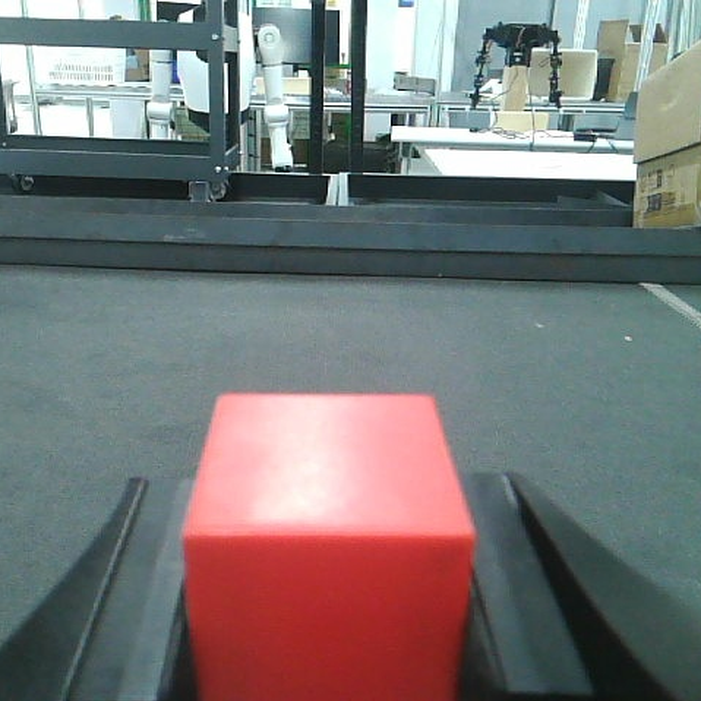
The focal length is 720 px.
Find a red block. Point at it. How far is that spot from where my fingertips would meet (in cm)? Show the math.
Where the fingertips would meet: pixel (315, 507), depth ≈ 12.0 cm
Red block: pixel (331, 533), depth ≈ 7.9 cm
Forward = object depth - fingertip depth = 7.9 - 12.0 = -4.1 cm
Right of the fingertips ≈ 0.2 cm
Down from the fingertips ≈ -0.8 cm
Distance = √(forward² + right² + down²) = √((-4.1)² + 0.2² + (-0.8)²) = 4.2 cm
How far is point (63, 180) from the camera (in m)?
1.77
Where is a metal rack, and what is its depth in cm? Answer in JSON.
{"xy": [25, 154], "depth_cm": 161.0}
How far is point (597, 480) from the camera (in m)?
0.55
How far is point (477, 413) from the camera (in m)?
0.64
